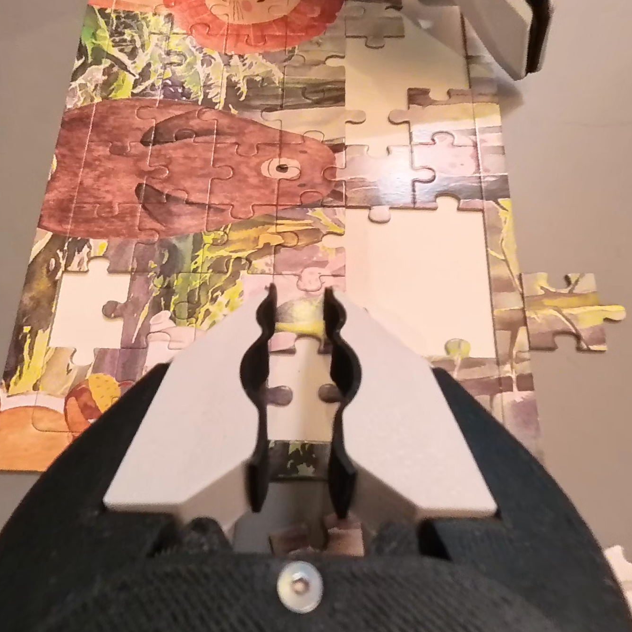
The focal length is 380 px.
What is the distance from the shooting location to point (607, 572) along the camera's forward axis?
56 millimetres

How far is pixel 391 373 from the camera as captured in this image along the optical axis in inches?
3.62

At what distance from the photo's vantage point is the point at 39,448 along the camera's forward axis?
0.145 m

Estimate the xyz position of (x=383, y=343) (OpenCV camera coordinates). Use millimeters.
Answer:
(18, 8, 102)

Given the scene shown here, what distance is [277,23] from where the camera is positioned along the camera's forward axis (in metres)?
0.207

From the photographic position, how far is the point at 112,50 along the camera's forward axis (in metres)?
0.201

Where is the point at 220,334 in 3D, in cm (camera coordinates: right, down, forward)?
(-2.7, 0.6, 10.4)

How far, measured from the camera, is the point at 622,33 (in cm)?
20.9

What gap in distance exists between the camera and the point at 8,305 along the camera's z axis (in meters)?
0.161

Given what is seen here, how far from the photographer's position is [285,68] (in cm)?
19.9

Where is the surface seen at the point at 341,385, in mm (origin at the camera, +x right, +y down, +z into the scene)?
(7, 21, 111)

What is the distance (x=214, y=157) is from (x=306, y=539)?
171 millimetres

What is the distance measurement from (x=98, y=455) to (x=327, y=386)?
9.6 centimetres

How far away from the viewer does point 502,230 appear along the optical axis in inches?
6.92
